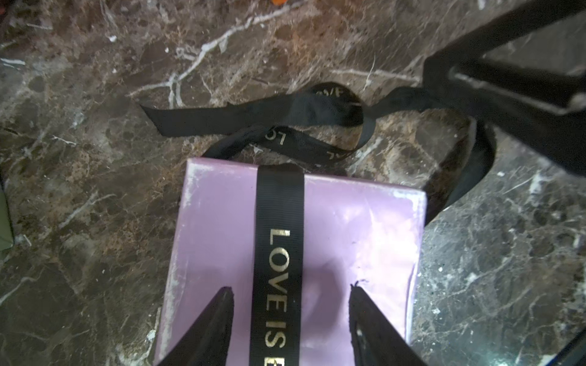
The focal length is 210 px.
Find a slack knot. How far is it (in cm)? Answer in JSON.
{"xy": [364, 111], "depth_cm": 18.5}
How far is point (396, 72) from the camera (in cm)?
18.9
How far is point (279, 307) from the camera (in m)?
0.104
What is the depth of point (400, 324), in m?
0.107
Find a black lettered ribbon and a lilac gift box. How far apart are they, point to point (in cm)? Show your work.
Black lettered ribbon: at (279, 221), depth ~ 10.7 cm
Lilac gift box: at (342, 228), depth ~ 10.8 cm
Gap across the image ~ 3.3 cm
Depth gap = 10.8 - 10.7 = 0.1 cm
Total distance = sqrt(gap across the image**2 + depth gap**2) = sqrt(3.3**2 + 0.1**2) = 3.3 cm
